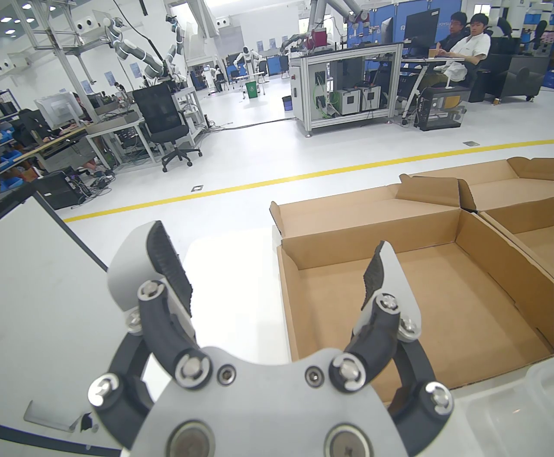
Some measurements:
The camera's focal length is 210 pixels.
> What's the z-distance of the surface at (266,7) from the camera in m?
4.52 metres
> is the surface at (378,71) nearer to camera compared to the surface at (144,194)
Nope
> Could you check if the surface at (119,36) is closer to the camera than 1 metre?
Nope
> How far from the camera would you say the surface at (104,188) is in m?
2.92 metres
